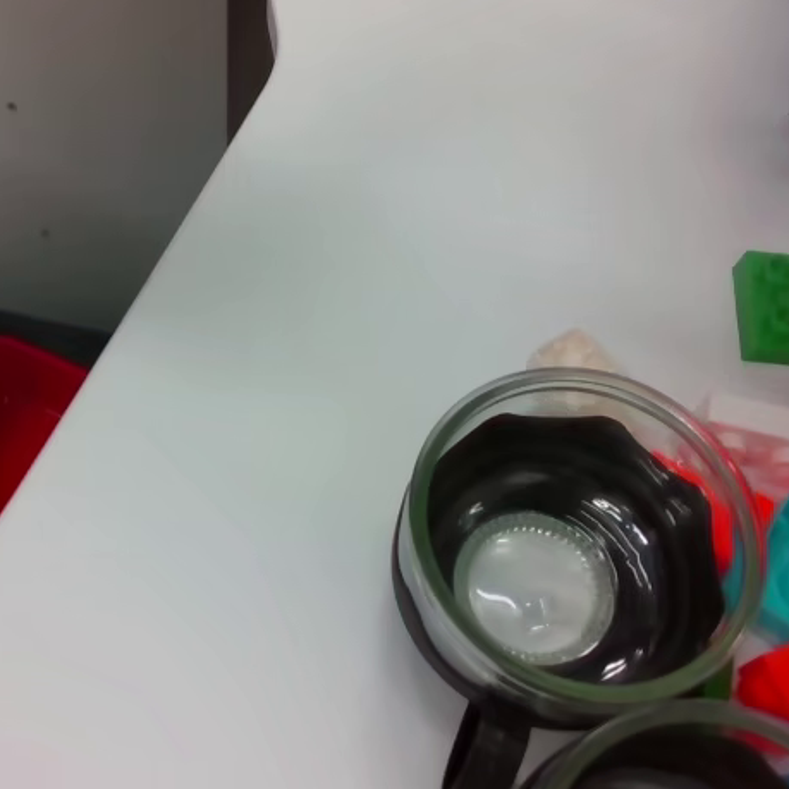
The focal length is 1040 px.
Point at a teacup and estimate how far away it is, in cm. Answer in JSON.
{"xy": [574, 559], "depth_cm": 25.9}
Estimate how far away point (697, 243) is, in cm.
31.1
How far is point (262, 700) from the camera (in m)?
0.250
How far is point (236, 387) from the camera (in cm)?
28.9
